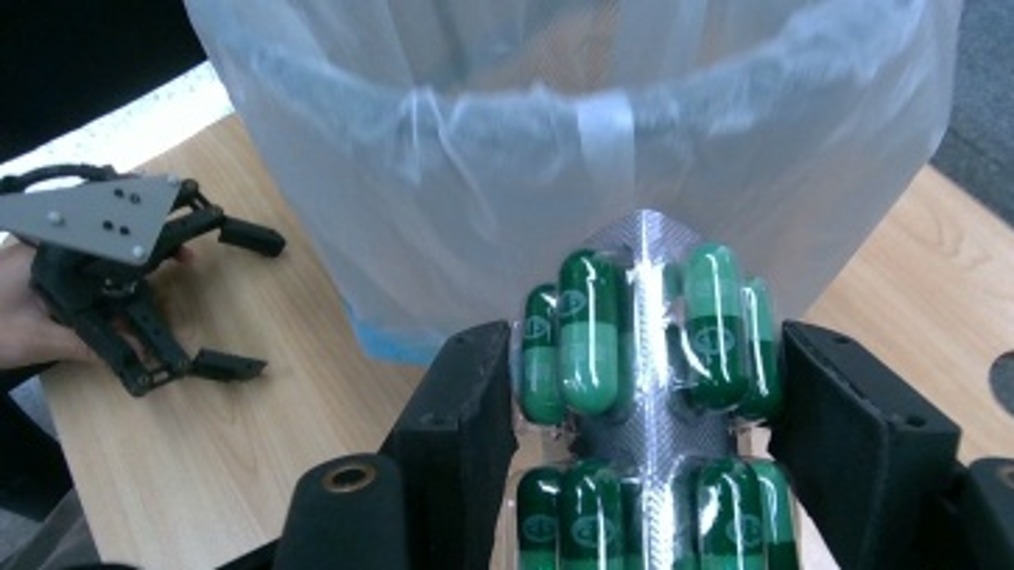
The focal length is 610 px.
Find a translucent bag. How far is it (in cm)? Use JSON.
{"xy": [560, 155], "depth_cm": 12.8}
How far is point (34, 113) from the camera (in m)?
1.073
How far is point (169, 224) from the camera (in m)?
0.386
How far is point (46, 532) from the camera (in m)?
0.471
